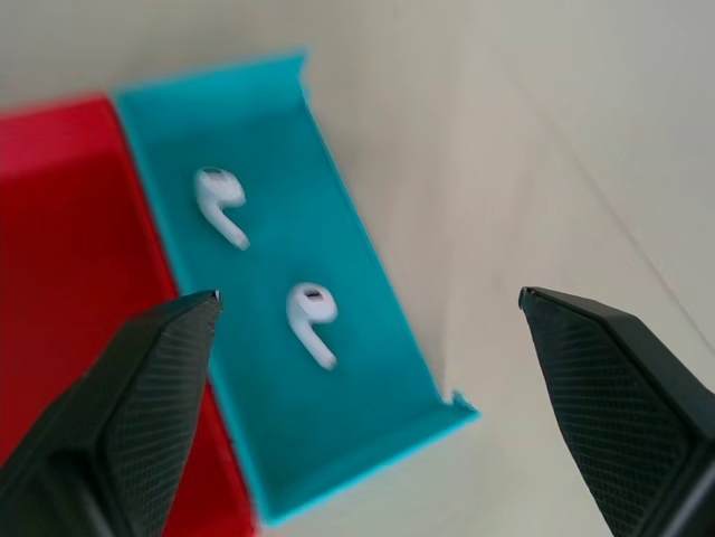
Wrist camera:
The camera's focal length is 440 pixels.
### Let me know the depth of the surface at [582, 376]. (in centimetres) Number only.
7.7

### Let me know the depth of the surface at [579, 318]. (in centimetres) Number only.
7.8

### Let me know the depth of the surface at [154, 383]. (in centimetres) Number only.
6.7

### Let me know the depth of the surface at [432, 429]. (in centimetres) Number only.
19.4

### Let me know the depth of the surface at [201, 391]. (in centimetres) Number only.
8.8

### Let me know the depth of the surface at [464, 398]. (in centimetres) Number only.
21.0

